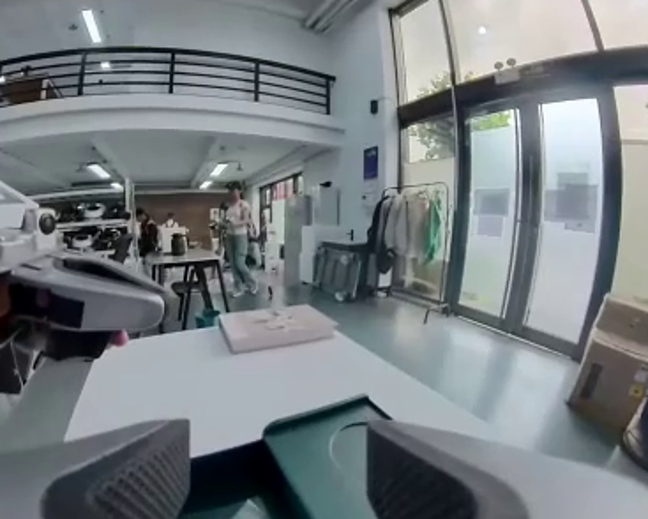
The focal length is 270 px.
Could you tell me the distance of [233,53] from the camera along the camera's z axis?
3.529 meters

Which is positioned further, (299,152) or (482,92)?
(299,152)

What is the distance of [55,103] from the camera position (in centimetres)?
203.8

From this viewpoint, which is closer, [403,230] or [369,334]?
[369,334]

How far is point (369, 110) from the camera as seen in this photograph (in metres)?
3.806

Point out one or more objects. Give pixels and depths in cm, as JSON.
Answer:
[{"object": "box", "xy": [318, 500], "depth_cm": 17.0}]

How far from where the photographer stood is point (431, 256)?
3113 mm

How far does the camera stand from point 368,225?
159.08 inches

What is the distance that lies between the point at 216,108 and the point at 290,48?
6.676 feet

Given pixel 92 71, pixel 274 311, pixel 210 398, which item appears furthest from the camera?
pixel 92 71

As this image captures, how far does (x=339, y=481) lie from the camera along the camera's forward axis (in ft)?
0.632

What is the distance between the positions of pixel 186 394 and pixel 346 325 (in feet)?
8.362

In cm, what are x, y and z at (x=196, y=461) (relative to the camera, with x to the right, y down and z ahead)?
(-11.8, 19.8, 19.6)

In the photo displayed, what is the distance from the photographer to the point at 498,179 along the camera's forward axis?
8.886ft

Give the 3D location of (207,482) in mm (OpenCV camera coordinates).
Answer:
(-113, 234, 204)

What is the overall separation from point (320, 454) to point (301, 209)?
15.960ft

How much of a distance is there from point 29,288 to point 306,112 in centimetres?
443.9

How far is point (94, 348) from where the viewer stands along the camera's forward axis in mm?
159
